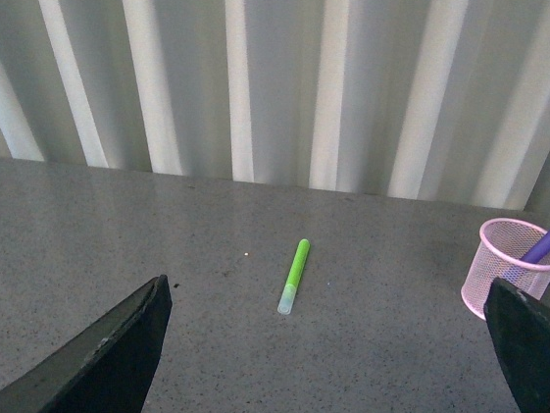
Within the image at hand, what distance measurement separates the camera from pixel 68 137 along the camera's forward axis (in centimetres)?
77.7

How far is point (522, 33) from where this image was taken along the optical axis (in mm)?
547

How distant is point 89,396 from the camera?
0.07 m

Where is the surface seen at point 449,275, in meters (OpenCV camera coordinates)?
(0.235, 0.092, 0.515)

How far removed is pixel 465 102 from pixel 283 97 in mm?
291

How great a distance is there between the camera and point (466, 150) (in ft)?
2.17

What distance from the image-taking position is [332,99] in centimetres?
61.5

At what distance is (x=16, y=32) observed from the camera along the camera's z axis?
67.5 centimetres

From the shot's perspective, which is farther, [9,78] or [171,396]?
[9,78]

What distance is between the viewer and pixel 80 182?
71.5 cm

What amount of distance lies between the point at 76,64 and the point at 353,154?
0.48m

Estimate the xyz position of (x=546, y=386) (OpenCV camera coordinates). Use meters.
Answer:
(0.056, 0.037, 0.077)

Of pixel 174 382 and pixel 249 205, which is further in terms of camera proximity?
pixel 249 205

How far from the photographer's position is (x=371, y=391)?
368 mm

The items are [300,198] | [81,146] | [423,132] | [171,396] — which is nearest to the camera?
[171,396]

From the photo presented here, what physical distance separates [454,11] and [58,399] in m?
0.60

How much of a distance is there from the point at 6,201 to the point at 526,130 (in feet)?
2.76

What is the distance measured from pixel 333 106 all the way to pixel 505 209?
0.36 metres

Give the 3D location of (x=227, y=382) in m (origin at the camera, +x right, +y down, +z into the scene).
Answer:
(-0.045, 0.169, 0.375)

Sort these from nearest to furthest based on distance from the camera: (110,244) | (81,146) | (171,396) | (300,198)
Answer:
(171,396) < (110,244) < (300,198) < (81,146)

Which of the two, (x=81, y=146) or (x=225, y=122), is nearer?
(x=225, y=122)

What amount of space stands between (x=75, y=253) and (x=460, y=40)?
0.61m

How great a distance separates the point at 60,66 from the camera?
654 mm
